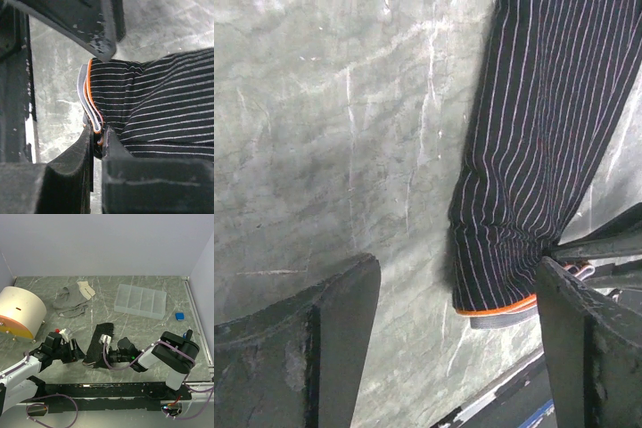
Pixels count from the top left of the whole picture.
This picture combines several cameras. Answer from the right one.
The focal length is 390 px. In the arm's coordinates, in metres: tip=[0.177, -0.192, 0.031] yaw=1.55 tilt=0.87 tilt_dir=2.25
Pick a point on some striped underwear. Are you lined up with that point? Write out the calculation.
Striped underwear: at (540, 134)
Where the gripper would land if it went straight down: (420, 241)
Offset right in the image ~ 0.062 m
Offset up in the image ~ 0.040 m
Image right, in the arm's axes = (cos(yaw), sin(yaw)) = (cos(1.55), sin(1.55)) = (0.021, 1.000)
Image up, in the arm's axes = (-sin(yaw), cos(yaw)) = (-1.000, 0.021)
Move = offset right * image right + offset up * image up = 0.062 * (0.021, 1.000) + 0.040 * (-1.000, 0.021) = (-0.039, 0.063) m
New position = tip + move = (0.177, -0.192) + (-0.039, 0.063) = (0.138, -0.129) m
Length of the move = sqrt((-0.039)**2 + 0.063**2) = 0.074 m
Lined up (within 0.02 m)? 0.074 >= 0.02, so no
